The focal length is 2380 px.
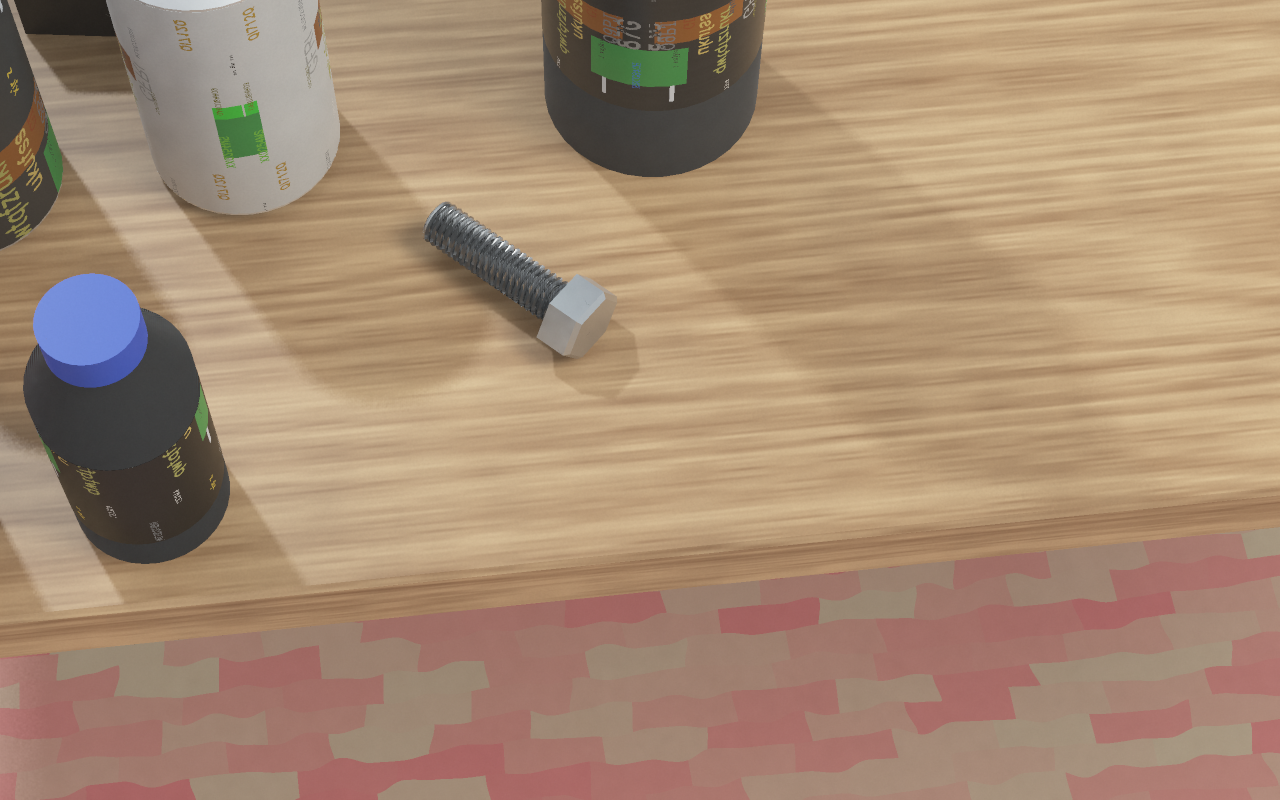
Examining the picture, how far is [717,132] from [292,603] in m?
0.217

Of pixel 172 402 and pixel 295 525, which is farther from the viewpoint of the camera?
pixel 295 525

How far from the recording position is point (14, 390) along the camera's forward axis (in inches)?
31.06

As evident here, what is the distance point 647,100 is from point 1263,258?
0.722 feet

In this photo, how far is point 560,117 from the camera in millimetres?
831

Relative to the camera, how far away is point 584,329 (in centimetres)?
78.2

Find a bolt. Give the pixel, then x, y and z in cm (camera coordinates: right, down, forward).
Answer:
(525, 281), at (-3.8, -3.9, 79.0)

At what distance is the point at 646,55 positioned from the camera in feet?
2.526

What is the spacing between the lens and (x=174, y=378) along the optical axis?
0.695 metres

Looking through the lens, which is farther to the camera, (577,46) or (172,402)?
(577,46)

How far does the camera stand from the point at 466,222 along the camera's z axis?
2.630 ft

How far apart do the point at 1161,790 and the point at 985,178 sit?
82.8 cm

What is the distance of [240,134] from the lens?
0.776m

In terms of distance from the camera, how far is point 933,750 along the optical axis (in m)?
1.570

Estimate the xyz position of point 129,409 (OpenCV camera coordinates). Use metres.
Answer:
(-0.147, 0.003, 0.686)

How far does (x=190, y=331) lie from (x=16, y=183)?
7.5 centimetres

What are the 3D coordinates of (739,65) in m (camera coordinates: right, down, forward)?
(0.033, -0.112, 0.797)

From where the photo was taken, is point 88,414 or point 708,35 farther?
point 708,35
